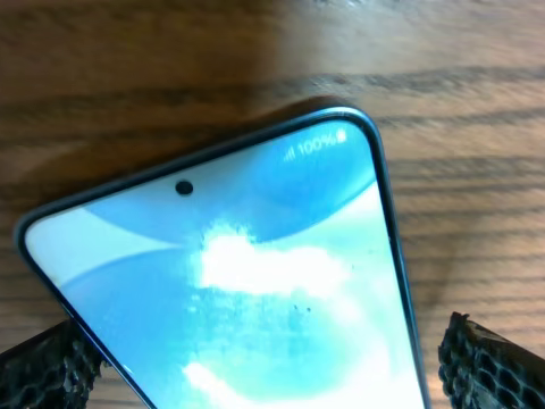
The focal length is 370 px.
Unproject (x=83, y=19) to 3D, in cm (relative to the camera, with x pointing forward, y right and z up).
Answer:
(6.3, -3.3, 3.2)

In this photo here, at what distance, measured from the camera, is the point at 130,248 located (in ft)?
0.261

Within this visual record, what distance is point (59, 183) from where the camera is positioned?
0.252ft

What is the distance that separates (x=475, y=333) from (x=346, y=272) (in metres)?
0.033

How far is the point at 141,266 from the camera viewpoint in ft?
0.267

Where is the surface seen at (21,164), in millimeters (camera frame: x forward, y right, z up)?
(74, -51, 8)

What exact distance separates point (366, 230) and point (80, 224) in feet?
0.201

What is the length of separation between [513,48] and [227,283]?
77mm

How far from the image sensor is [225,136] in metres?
0.075

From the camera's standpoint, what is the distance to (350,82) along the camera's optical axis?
0.238 ft

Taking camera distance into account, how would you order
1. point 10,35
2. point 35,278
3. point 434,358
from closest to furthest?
point 10,35 → point 35,278 → point 434,358

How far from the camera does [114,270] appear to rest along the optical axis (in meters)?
0.082

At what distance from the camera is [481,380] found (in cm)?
8.2

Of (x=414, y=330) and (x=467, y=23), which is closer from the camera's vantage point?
(x=467, y=23)

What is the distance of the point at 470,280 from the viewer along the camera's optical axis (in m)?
0.100

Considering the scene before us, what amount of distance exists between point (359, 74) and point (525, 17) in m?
0.033

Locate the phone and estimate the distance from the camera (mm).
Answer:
[240, 285], 85 mm

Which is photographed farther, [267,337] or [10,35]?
[267,337]
